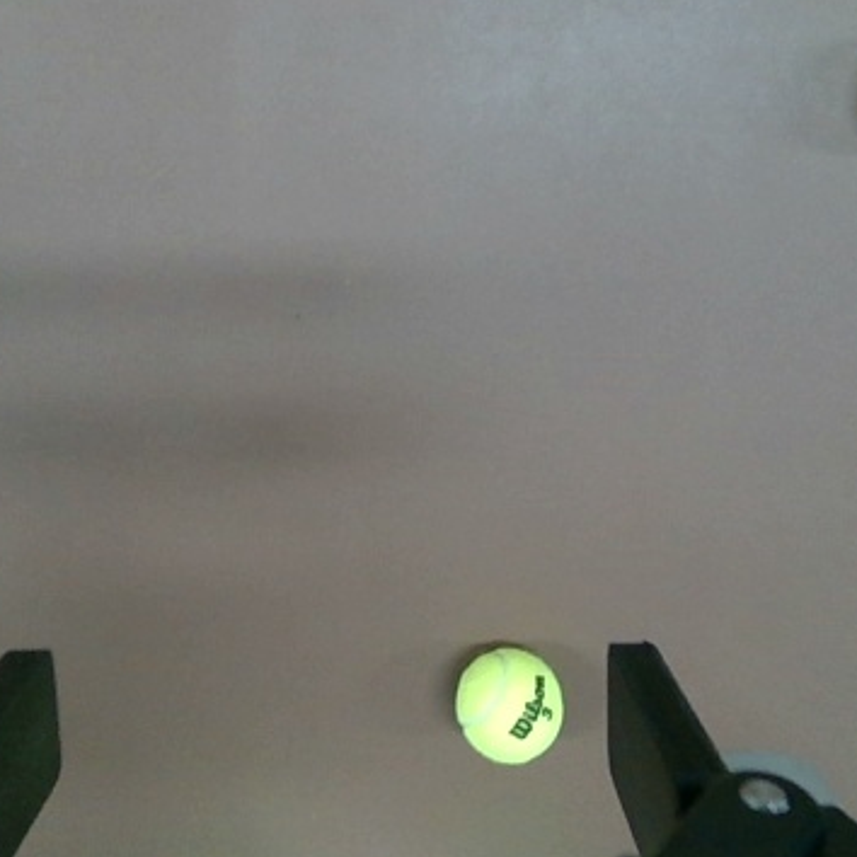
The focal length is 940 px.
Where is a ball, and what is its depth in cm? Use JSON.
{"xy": [509, 705], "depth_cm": 57.5}
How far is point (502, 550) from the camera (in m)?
0.612
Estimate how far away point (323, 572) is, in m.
0.619
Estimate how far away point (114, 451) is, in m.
0.607
